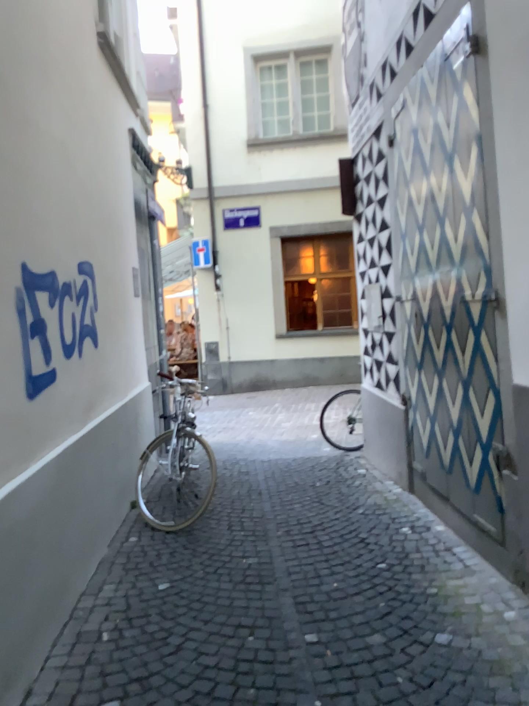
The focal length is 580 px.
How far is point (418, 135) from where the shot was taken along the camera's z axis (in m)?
3.51

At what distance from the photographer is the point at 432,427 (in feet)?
12.1

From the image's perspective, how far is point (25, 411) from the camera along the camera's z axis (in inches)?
94.6

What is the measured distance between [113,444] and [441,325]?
7.56 feet

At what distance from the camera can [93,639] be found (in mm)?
2488

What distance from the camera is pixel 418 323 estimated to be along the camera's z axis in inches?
150

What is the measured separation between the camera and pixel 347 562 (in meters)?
3.24

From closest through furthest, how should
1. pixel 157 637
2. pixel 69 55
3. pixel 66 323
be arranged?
pixel 157 637 < pixel 66 323 < pixel 69 55

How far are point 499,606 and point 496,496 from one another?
51cm

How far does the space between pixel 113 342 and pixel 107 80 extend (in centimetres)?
221

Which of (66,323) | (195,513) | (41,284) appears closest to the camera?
(41,284)

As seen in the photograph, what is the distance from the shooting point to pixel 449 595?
109 inches

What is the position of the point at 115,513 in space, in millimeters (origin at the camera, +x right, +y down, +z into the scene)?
(-994, 1129, 3895)

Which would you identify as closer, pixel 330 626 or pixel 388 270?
pixel 330 626

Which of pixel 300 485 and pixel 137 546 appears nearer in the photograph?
pixel 137 546

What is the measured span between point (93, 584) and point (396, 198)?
3.11 m

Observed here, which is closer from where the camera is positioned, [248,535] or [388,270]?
[248,535]

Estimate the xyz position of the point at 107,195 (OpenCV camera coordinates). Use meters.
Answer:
(-1.20, -1.15, 4.45)

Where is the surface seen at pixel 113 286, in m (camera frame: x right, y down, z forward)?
(-1.14, -0.44, 4.39)

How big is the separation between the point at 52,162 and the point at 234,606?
242 cm

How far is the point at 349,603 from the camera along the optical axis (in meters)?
2.77

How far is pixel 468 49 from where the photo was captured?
2650mm

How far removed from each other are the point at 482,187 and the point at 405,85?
1.34m
